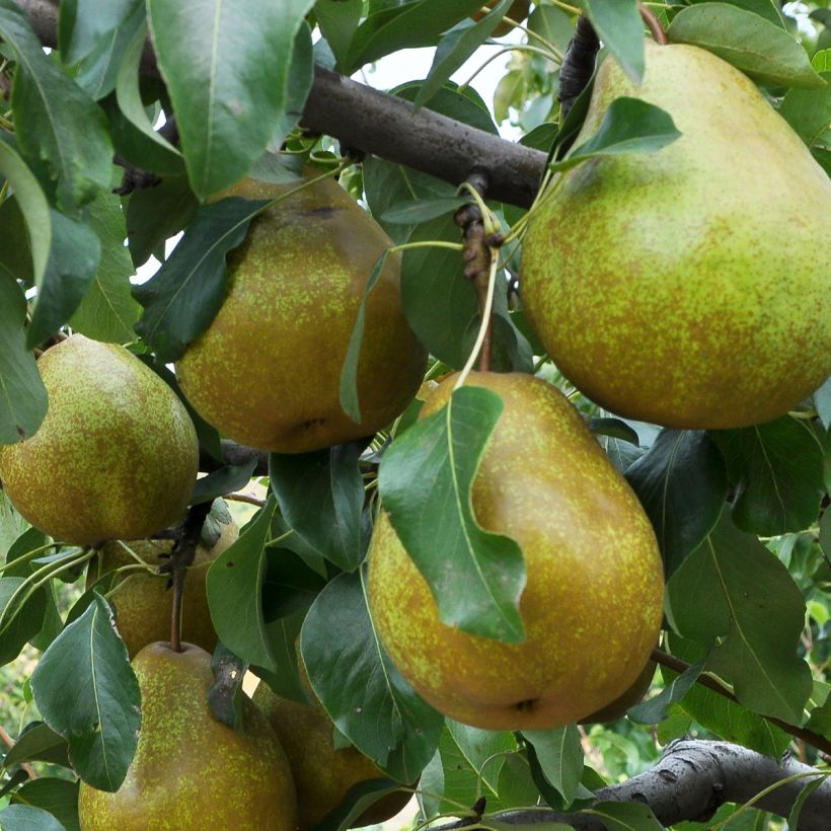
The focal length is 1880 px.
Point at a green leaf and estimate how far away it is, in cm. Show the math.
Pixel: (453, 523)
Endpoints: (431, 416), (483, 636)
Size in the image = sqrt((483 - 431)**2 + (636 - 416)**2) = 226 px
Actual size ~ 5.9 cm
Distance from the camera = focal length * actual size / size in the image = 1880 * 5.9 / 226 = 49.1 cm
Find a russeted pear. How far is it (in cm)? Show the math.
Pixel: (563, 574)
Endpoints: (503, 729), (563, 397)
Size in the image = sqrt((563 - 503)**2 + (729 - 397)**2) = 337 px
Actual size ~ 9.3 cm
Distance from the camera = focal length * actual size / size in the image = 1880 * 9.3 / 337 = 51.9 cm
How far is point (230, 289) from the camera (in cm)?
60.9
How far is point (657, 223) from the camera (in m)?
0.526
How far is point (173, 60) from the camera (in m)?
0.463
